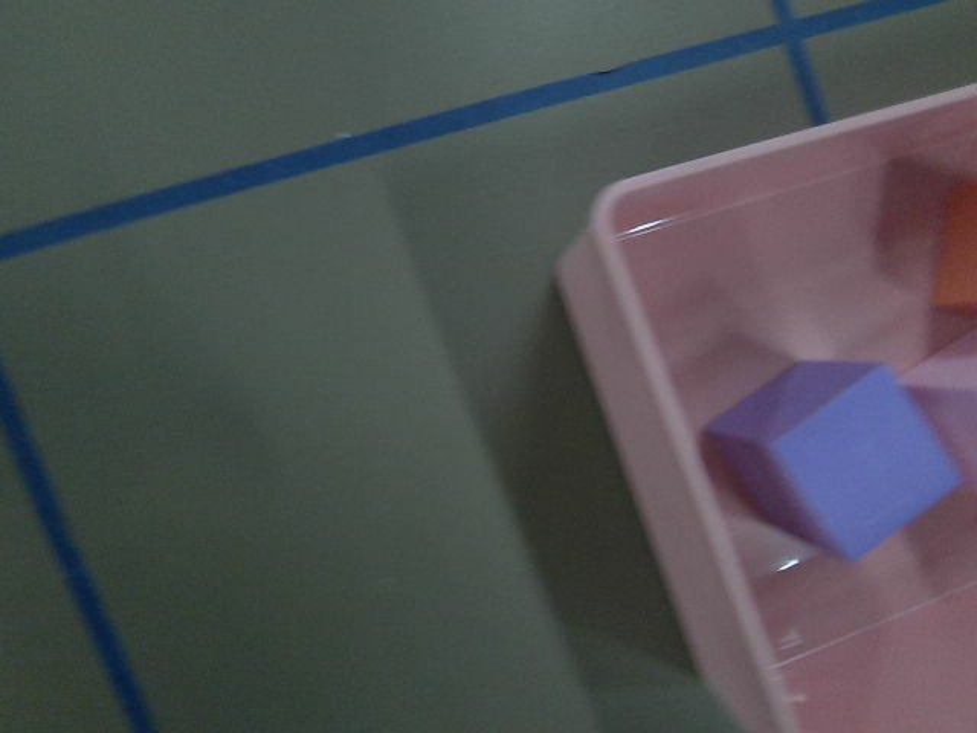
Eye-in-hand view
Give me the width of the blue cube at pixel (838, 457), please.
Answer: about 83 mm
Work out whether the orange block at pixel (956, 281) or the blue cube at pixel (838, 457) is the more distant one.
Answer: the orange block
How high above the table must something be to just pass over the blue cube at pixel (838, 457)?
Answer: about 72 mm
